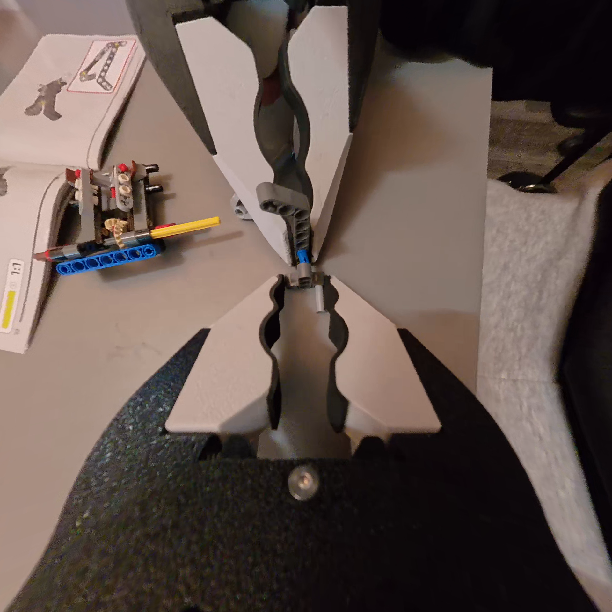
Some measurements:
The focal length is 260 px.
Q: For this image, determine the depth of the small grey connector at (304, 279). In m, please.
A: Approximately 0.143 m.
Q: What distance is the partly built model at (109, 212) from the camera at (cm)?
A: Approximately 16.6 cm.
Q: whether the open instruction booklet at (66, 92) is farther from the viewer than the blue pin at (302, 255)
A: Yes.
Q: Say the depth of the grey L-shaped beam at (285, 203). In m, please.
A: Approximately 0.101 m.
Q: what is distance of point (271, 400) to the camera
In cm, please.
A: Approximately 7.1 cm.
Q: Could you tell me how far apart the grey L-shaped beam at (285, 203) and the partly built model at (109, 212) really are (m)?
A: Approximately 0.136 m.
